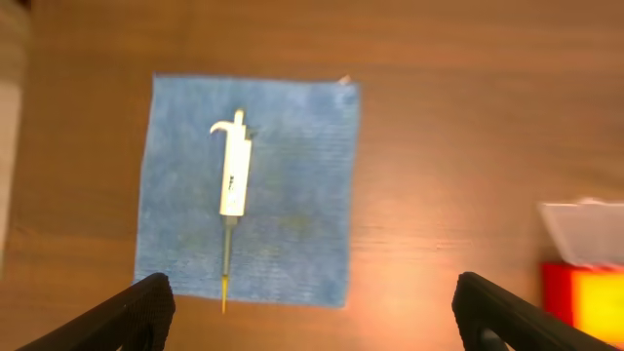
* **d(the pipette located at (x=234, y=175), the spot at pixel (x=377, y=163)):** 199mm
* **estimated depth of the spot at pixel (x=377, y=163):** 445mm
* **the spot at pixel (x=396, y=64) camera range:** 455mm
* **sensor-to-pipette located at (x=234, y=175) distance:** 428mm
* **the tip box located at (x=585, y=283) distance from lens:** 368mm
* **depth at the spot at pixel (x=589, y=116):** 441mm
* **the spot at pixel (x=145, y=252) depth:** 442mm
